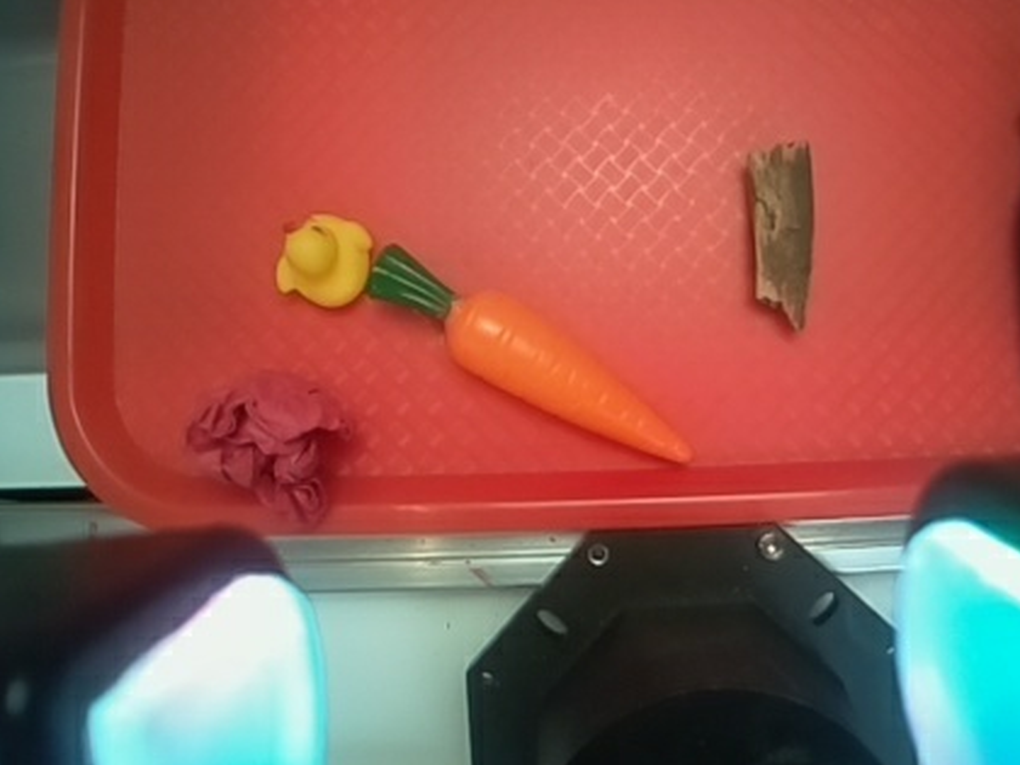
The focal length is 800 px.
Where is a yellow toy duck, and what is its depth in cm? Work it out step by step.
Location: (326, 261)
Endpoints: (285, 246), (368, 274)
Size in the image = sqrt((368 - 285)**2 + (274 - 246)**2) = 88 px
Actual size ~ 3.0 cm
Depth = focal length * actual size / size in the image = 800 * 3.0 / 88 = 27.3 cm
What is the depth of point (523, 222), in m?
0.300
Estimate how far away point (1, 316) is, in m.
0.303
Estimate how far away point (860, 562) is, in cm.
29.2
